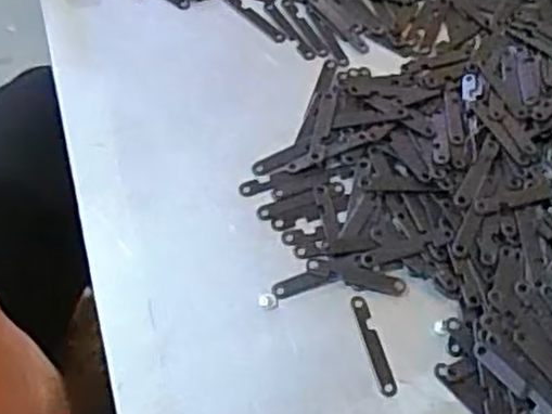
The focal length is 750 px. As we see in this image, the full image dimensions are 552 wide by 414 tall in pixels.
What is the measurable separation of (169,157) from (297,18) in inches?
5.26

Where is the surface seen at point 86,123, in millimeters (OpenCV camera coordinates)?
(-106, -47, 420)

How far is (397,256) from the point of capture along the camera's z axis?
1.298 ft

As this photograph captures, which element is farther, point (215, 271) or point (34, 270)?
point (34, 270)

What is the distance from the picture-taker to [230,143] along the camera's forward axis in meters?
0.43

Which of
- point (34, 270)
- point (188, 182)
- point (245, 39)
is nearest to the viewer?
point (188, 182)

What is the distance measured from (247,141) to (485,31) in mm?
180

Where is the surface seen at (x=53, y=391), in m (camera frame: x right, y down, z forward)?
(-0.129, 0.107, 0.436)

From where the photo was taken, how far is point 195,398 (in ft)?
1.17

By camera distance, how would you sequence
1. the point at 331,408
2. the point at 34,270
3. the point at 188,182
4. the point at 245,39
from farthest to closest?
1. the point at 34,270
2. the point at 245,39
3. the point at 188,182
4. the point at 331,408

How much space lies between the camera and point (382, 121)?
17.16 inches

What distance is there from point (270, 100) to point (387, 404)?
186 millimetres

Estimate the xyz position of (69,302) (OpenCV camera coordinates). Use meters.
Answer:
(-0.153, 0.071, 0.561)

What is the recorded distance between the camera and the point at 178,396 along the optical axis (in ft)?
1.17

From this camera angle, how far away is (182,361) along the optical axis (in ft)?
1.20

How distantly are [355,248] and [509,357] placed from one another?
93 millimetres

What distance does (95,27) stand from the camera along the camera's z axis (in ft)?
1.51

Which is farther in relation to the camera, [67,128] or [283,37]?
[283,37]

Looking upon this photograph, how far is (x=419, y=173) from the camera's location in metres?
0.42

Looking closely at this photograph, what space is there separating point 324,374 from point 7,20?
1.30m

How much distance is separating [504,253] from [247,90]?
6.82 inches

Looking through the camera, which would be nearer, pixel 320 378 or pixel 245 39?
pixel 320 378

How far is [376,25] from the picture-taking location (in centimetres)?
48.2
